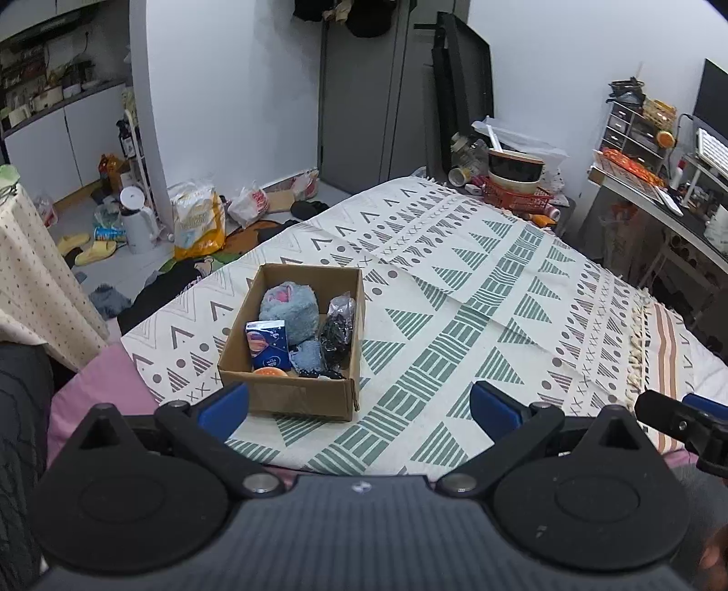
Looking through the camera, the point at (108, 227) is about 50.1 inches away.
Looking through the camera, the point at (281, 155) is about 62.5 inches away.
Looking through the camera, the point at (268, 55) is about 46.6 inches away.
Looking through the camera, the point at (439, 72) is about 32.1 inches away.
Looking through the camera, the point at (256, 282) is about 18.3 inches away.
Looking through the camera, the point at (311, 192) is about 66.4 inches away.
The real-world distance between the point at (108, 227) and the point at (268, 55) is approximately 43.5 inches.
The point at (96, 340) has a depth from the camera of 22.6 inches.
